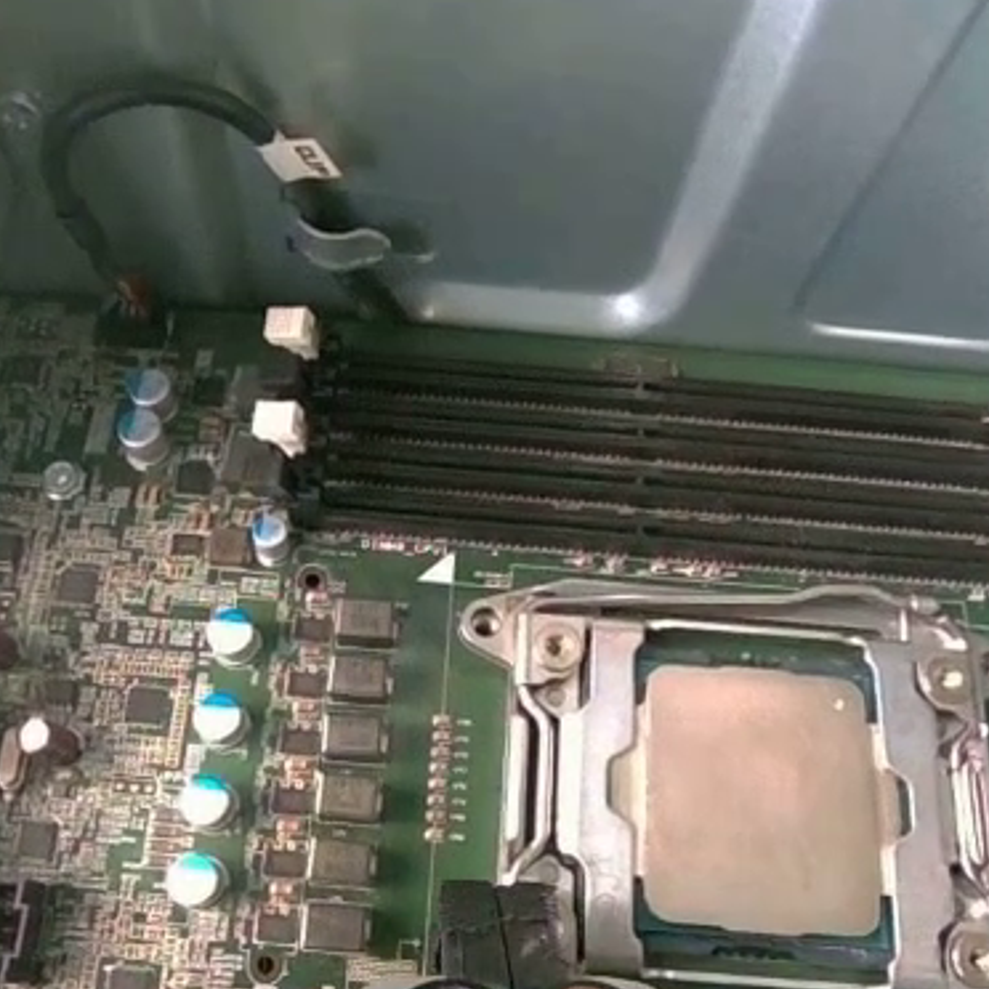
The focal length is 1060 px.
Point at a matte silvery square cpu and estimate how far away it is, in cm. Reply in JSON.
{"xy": [759, 793], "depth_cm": 17.5}
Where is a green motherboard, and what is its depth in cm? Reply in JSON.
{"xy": [384, 756], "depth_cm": 18.2}
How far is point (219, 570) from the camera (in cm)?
19.5
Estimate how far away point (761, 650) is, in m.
0.190
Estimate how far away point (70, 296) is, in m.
0.216
